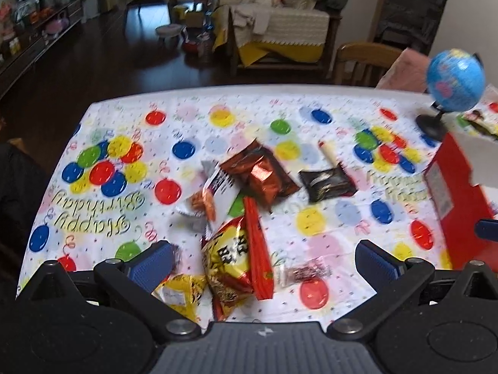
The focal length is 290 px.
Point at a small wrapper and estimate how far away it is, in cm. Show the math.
Position in the image: (255, 167)
Endpoints: (240, 152), (276, 197)
Size in the image = √((276 − 240)² + (197 − 152)²) = 58 px
True size ≈ 7.9 cm
Depth = focal length × true size ÷ size in the image = 290 × 7.9 ÷ 58 = 39.5 cm
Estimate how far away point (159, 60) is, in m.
2.281
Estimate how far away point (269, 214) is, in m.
0.380
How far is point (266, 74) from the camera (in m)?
2.144
